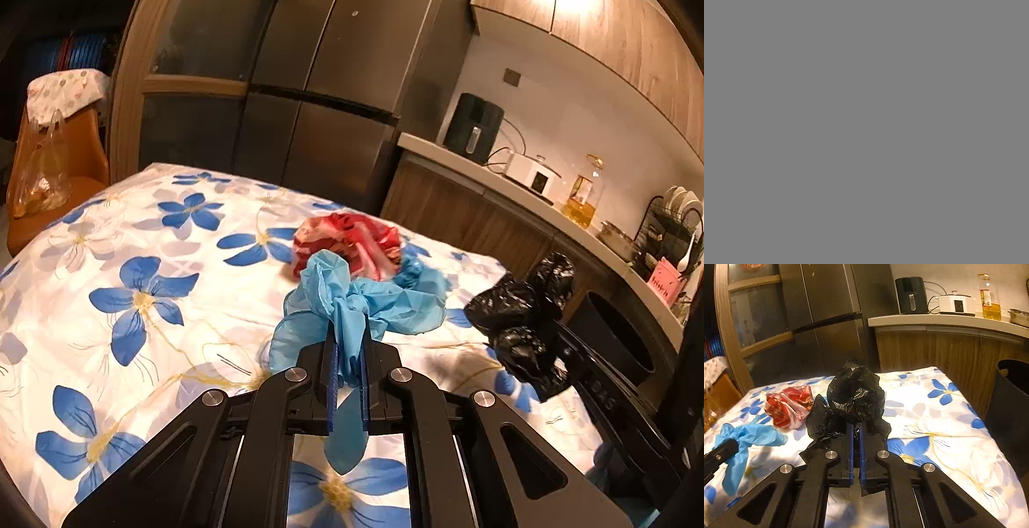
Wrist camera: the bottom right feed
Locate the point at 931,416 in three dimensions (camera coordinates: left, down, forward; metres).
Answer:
(-0.119, 0.037, 0.249)

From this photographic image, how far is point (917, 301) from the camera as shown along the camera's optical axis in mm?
834

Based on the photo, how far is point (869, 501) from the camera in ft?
0.42

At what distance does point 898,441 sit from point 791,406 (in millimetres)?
185

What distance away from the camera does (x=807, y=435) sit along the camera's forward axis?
233 millimetres

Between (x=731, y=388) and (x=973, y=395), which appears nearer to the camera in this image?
(x=973, y=395)

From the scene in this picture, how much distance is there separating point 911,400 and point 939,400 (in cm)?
6.4

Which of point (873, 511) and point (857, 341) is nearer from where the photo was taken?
point (873, 511)

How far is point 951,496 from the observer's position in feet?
0.17

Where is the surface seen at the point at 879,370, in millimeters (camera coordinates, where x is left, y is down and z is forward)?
(-86, -170, 989)

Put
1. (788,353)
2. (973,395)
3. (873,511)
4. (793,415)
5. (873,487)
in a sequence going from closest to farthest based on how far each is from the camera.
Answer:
1. (873,487)
2. (873,511)
3. (793,415)
4. (973,395)
5. (788,353)

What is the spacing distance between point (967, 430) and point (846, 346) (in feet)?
2.60

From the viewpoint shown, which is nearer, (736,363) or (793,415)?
(793,415)

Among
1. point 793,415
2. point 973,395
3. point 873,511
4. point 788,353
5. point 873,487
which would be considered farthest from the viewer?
point 788,353

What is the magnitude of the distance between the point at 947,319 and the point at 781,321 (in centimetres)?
130.3

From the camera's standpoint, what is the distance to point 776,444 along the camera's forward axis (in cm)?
14.3

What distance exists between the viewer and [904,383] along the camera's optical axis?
0.38 meters

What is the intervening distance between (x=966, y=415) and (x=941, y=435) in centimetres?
8.6

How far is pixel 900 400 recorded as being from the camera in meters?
0.30

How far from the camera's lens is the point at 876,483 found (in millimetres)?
70

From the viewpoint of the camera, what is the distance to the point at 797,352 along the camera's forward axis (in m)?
1.18

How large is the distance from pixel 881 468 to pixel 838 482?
25 millimetres

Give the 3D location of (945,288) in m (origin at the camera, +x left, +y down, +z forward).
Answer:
(-0.665, -0.849, 0.828)
